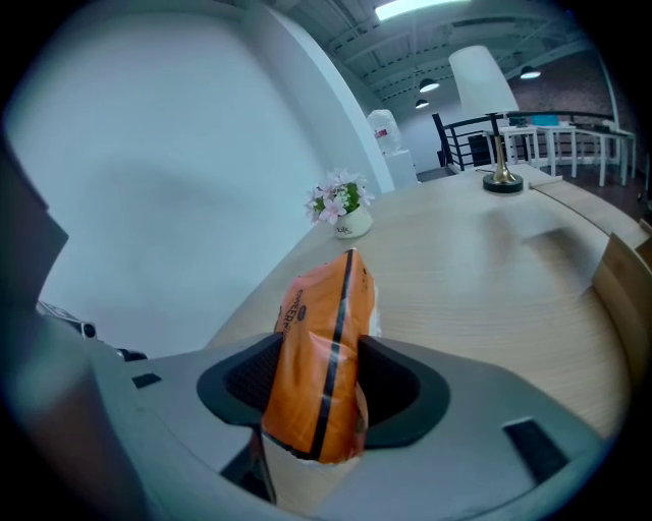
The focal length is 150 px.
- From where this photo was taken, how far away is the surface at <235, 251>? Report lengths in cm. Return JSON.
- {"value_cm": 48.3}
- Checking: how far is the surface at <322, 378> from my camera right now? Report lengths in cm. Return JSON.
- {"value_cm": 8.0}
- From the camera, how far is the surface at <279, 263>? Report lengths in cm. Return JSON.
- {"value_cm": 60.1}
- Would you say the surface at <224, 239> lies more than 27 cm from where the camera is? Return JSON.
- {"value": true}
